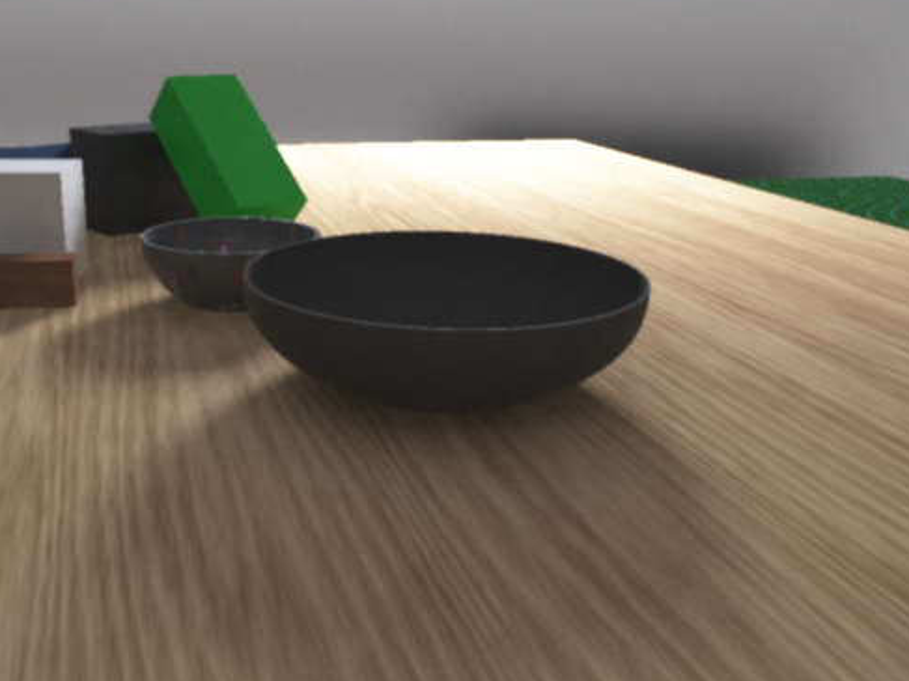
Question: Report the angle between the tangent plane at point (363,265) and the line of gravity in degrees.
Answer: 22

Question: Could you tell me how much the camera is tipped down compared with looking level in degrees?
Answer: 18

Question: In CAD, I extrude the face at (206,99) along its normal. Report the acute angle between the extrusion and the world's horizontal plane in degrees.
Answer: 47

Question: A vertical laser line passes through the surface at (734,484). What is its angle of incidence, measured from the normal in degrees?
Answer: 0

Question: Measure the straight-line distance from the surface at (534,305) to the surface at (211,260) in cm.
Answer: 14.6

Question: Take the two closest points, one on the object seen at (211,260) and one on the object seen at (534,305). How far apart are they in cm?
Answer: 2.5

